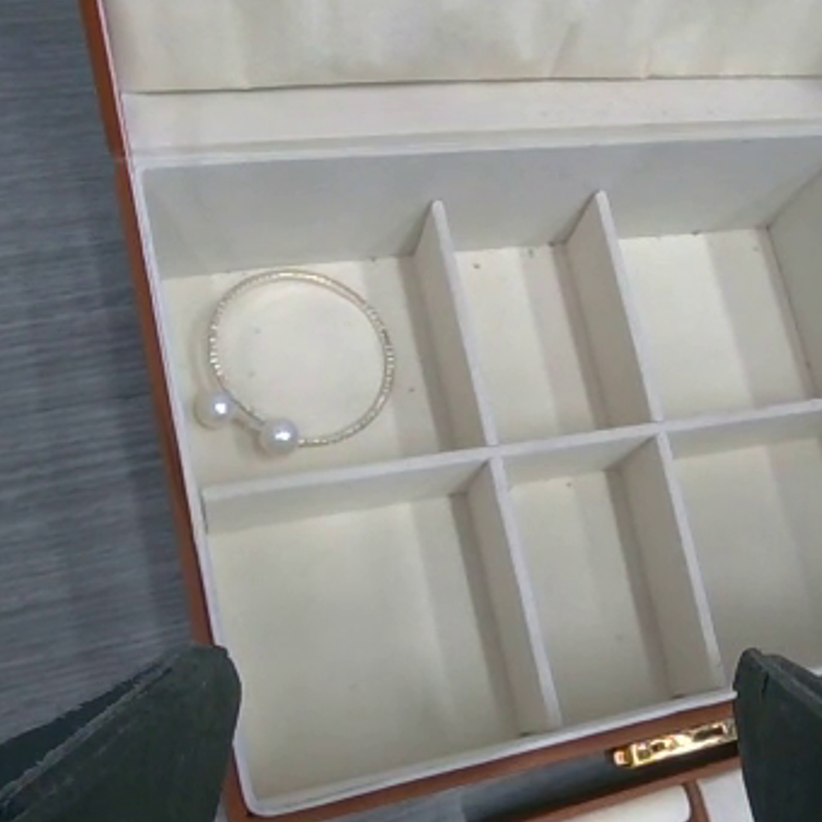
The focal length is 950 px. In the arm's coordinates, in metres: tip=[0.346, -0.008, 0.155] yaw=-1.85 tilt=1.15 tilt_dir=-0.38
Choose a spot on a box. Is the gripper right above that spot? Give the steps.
Box: at (663, 448)
Where the gripper would land: (374, 732)
Error right in the picture ≈ 0.079 m
Error up in the picture ≈ 0.083 m
Picture right, in the arm's axes = (cos(yaw), sin(yaw)) = (cos(-1.85), sin(-1.85)) = (-0.276, -0.961)
Picture up, in the arm's axes = (-sin(yaw), cos(yaw)) = (0.961, -0.276)
Move = error right × picture right + error up × picture up = 0.079 × (-0.276, -0.961) + 0.083 × (0.961, -0.276) = (0.058, -0.099) m
New position = tip + move = (0.346, -0.008) + (0.058, -0.099) = (0.404, -0.107) m
Length of the move = √(0.058² + (-0.099)²) = 0.115 m
Lined up (within 0.02 m)? 0.115 ≥ 0.02, so no
